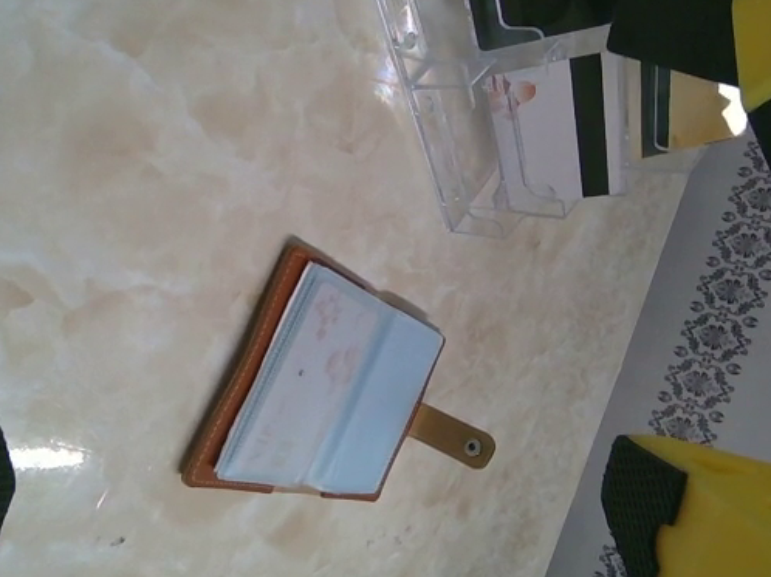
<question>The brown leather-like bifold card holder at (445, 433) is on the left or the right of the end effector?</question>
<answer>Right.</answer>
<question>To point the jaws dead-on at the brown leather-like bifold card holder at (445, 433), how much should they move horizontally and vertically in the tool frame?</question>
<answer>Right 8.1 cm and down 18.6 cm.</answer>
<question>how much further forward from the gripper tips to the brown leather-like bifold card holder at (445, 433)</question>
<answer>20.0 cm.</answer>
